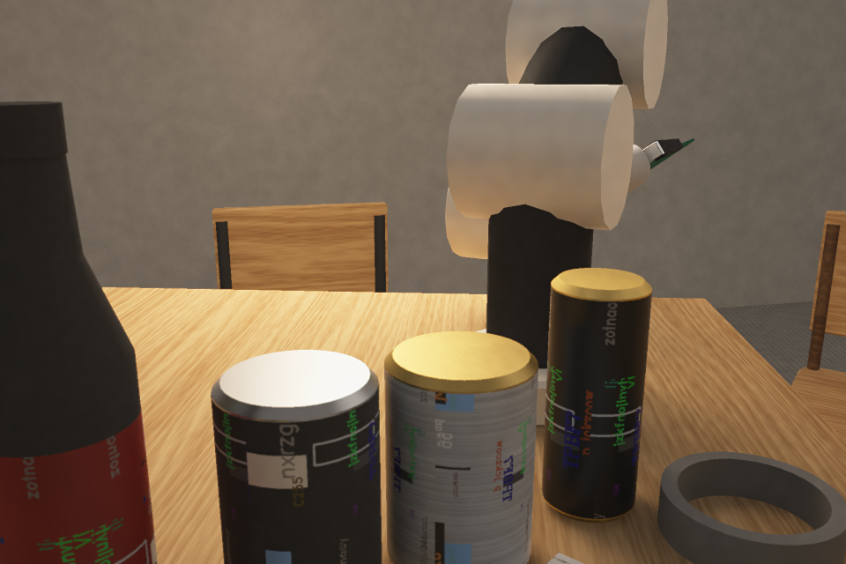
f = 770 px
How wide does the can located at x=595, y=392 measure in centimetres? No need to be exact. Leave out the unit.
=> 5
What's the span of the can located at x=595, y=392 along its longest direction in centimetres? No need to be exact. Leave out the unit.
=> 14
